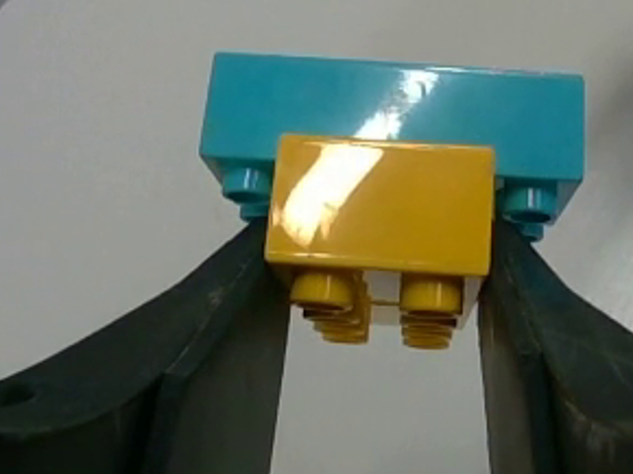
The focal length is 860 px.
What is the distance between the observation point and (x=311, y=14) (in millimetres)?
476

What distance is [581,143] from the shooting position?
132 mm

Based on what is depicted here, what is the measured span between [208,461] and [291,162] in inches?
1.83

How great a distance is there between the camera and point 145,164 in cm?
48.0

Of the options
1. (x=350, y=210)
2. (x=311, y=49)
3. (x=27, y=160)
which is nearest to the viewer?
(x=350, y=210)

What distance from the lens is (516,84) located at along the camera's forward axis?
13.5cm

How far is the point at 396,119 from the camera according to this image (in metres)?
0.14

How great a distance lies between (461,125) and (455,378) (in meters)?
0.28

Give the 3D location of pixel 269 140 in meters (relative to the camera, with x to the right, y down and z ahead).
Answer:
(-0.007, -0.016, 0.138)

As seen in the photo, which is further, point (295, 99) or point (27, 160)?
point (27, 160)

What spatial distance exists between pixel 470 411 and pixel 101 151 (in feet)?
0.82

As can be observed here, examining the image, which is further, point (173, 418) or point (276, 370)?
point (276, 370)

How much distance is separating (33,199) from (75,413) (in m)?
0.45

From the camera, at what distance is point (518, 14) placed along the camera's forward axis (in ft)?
1.43

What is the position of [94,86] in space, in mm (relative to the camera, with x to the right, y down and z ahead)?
(-128, -89, 507)

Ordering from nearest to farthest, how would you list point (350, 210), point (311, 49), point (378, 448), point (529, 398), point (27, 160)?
point (529, 398) → point (350, 210) → point (378, 448) → point (311, 49) → point (27, 160)

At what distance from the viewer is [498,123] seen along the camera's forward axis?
134 millimetres

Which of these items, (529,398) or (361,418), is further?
(361,418)

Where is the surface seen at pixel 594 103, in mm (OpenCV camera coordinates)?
(138, -66, 409)

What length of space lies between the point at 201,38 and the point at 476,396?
25.5 centimetres

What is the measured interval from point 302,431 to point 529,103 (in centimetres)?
30.0

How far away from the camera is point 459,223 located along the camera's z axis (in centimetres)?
11.9

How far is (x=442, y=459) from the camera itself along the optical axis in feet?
1.26
